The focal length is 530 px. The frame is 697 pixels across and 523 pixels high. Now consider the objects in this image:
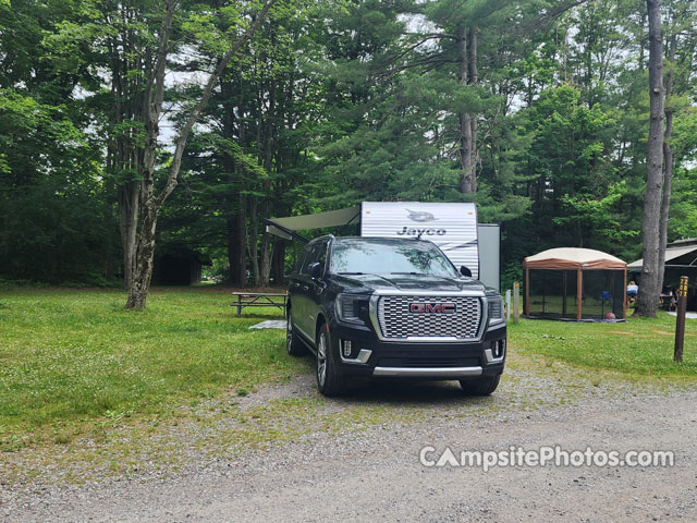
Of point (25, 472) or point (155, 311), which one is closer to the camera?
point (25, 472)

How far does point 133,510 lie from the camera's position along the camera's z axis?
3176 millimetres

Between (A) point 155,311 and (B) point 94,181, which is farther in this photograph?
(B) point 94,181

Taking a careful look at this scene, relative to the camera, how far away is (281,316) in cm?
1559

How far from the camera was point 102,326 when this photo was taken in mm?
11633

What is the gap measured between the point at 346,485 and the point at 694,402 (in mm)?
4614

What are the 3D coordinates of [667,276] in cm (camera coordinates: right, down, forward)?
(1504, 69, 2502)

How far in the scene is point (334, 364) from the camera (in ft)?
18.9

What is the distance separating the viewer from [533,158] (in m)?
31.2

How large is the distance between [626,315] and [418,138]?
34.2 feet

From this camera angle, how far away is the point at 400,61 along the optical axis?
22.5m

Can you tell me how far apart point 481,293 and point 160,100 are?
38.9 ft

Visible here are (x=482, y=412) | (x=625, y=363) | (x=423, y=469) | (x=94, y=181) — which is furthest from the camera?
(x=94, y=181)

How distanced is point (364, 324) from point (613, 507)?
293cm

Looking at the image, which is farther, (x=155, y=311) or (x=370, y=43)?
(x=370, y=43)

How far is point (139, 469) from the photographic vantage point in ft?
12.6

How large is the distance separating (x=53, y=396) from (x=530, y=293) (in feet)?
50.8

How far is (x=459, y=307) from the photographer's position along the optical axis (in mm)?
5746

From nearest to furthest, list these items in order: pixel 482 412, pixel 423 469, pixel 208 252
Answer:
1. pixel 423 469
2. pixel 482 412
3. pixel 208 252

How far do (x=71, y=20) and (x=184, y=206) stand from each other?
40.4 feet

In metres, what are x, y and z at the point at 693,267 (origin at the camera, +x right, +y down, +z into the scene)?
(15.08, 0.26, 23.19)

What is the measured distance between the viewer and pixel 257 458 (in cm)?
409

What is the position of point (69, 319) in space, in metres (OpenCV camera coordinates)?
(-6.56, 1.37, 12.45)
